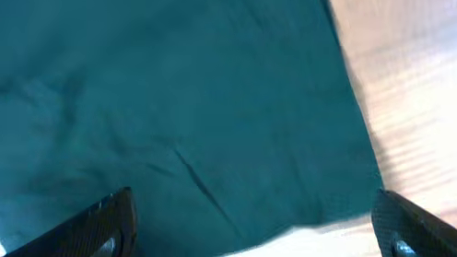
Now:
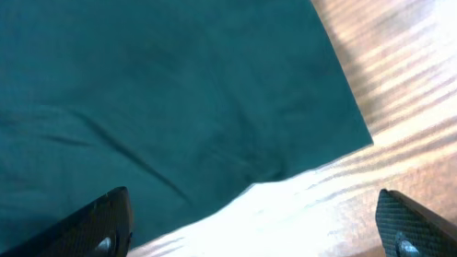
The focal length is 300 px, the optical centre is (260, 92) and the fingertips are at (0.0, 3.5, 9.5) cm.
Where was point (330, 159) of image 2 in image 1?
[357, 217]
